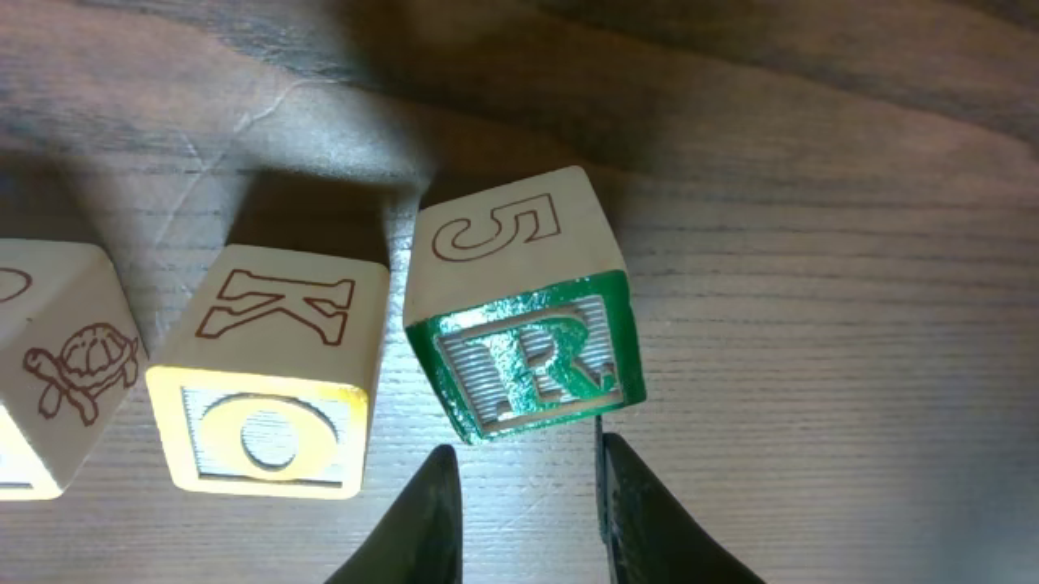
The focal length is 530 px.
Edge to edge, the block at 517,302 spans 30 mm.
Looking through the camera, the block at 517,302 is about 69 mm away.
